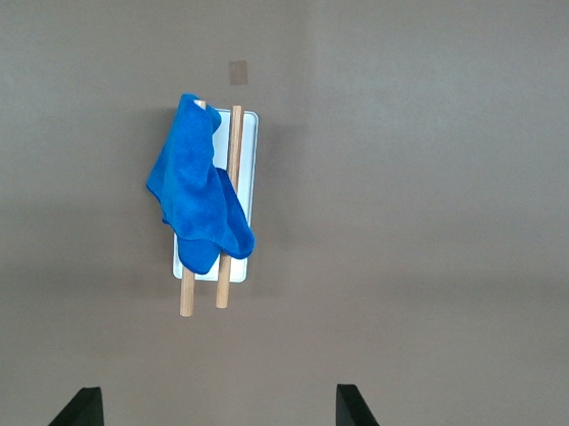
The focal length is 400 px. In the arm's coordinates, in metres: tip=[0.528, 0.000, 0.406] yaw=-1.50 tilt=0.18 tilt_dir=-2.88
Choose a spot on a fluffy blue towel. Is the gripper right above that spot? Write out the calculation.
Fluffy blue towel: pixel (194, 193)
Going straight down, the gripper lands at: (227, 238)
Gap right in the picture ~ -0.033 m
Gap up in the picture ~ 0.048 m
Picture right, in the arm's axes = (cos(yaw), sin(yaw)) = (cos(-1.50), sin(-1.50)) = (0.071, -0.997)
Picture up, in the arm's axes = (-sin(yaw), cos(yaw)) = (0.997, 0.071)
Move = gap right * picture right + gap up * picture up = -0.033 * (0.071, -0.997) + 0.048 * (0.997, 0.071) = (0.046, 0.036) m
New position = tip + move = (0.528, 0.000) + (0.046, 0.036) = (0.574, 0.036) m
Length of the move = sqrt(0.046**2 + 0.036**2) = 0.058 m
Lined up (within 0.02 m)? 0.058 >= 0.02, so no
